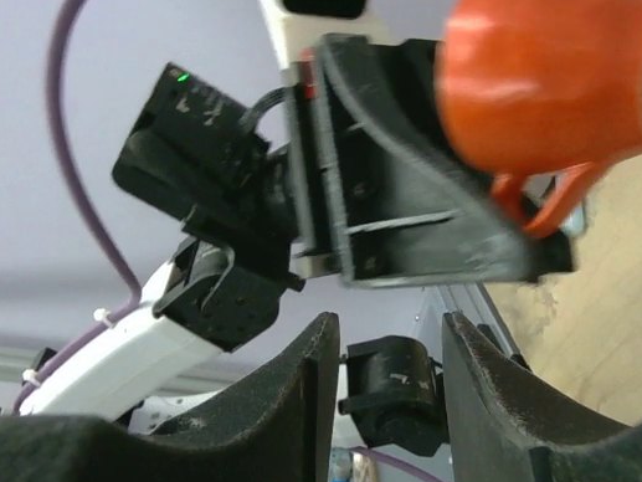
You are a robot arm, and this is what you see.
How far does point 471,257 lie from the point of view of this shot?
Options: 12 centimetres | 17 centimetres
17 centimetres
How far from point 323,143 is point 561,267?
Options: 16 centimetres | 11 centimetres
11 centimetres
What is the depth separation between point 581,173 and point 323,143, the farther of the two?
Options: 8 centimetres | 14 centimetres | 2 centimetres | 4 centimetres
8 centimetres
Could you estimate how far point 609,59 is from the camera?
Options: 6 centimetres | 3 centimetres | 12 centimetres
12 centimetres
Point 467,203 from point 609,59, distance?
Options: 6 centimetres | 9 centimetres
6 centimetres
Compare the depth of point 379,112 and point 467,203; which is closer to the camera?
Options: point 379,112 | point 467,203
point 467,203
what depth is point 561,267 at
Options: 16 centimetres | 31 centimetres
16 centimetres
